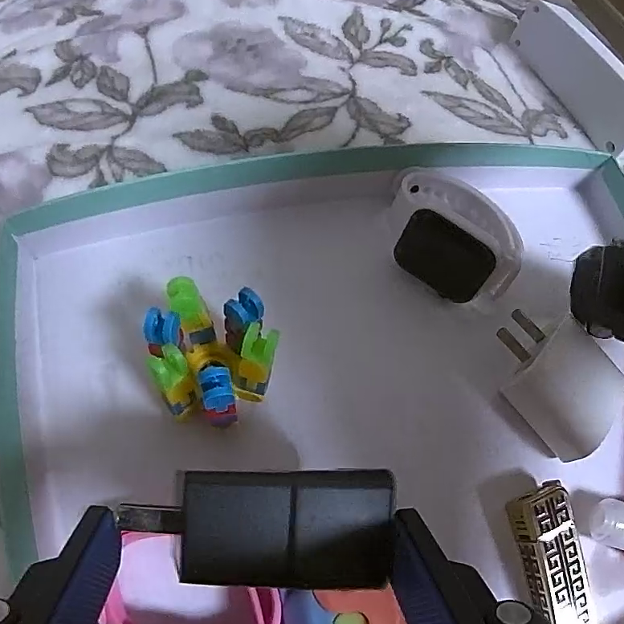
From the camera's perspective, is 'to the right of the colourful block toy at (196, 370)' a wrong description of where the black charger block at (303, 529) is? No
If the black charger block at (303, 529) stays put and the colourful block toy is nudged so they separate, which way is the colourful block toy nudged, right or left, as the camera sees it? Left
